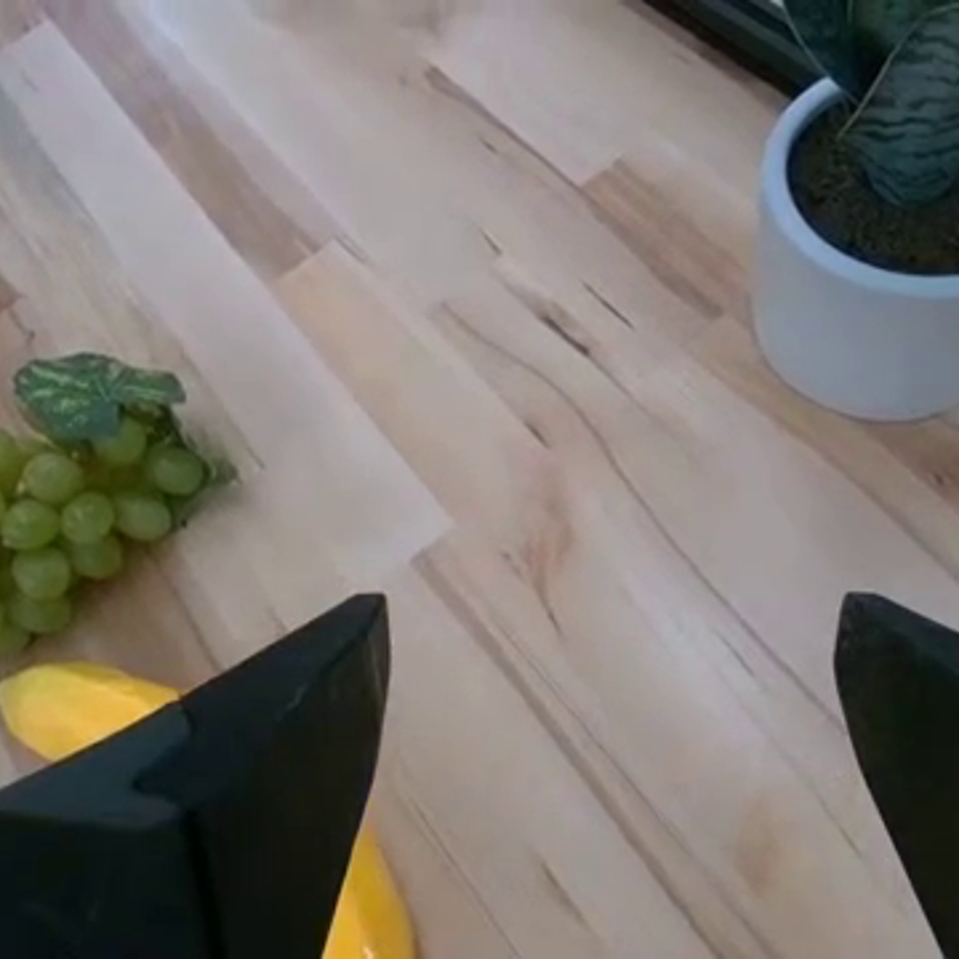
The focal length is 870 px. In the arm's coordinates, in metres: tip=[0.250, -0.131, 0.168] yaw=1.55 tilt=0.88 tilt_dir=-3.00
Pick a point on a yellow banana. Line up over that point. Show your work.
Yellow banana: pixel (67, 704)
Where the gripper would land: (682, 827)
Gap right in the image: about -0.191 m
Gap up in the image: about 0.036 m
Image right, in the arm's axes = (cos(yaw), sin(yaw)) = (cos(1.55), sin(1.55)) = (0.021, 1.000)
Image up, in the arm's axes = (-sin(yaw), cos(yaw)) = (-1.000, 0.021)
Move = gap right * image right + gap up * image up = -0.191 * (0.021, 1.000) + 0.036 * (-1.000, 0.021) = (-0.040, -0.190) m
Goal = tip + move = (0.250, -0.131) + (-0.040, -0.190) = (0.210, -0.321) m
Distance to move = sqrt((-0.040)^2 + (-0.190)^2) = 0.194 m
Lined up already (within 0.02 m)? 0.194 >= 0.02, so no
